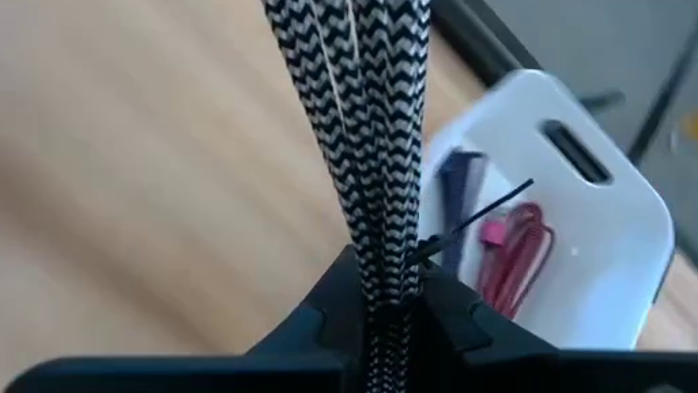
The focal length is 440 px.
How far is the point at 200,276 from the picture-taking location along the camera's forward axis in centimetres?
23.4

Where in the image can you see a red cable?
[513,259]

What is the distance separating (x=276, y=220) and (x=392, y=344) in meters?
0.18

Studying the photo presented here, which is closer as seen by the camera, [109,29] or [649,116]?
[109,29]

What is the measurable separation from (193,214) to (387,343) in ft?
0.60

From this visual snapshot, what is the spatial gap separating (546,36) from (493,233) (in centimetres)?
155.7

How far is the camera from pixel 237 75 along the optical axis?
26.2 centimetres

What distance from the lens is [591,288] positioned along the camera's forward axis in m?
0.27

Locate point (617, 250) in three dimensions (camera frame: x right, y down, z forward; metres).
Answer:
(0.163, 0.033, 0.271)

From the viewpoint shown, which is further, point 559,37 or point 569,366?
point 559,37

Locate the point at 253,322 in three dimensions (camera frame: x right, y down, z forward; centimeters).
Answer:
(-5.2, 6.9, 24.0)

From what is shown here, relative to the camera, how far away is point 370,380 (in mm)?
83

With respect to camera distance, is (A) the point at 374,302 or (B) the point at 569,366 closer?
(B) the point at 569,366

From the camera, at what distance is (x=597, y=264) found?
0.28m

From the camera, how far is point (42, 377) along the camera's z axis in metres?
0.03

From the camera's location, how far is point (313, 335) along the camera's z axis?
63 mm

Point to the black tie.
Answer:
(431, 245)

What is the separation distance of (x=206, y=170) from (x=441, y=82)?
17.9 centimetres

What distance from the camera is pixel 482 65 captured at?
327mm
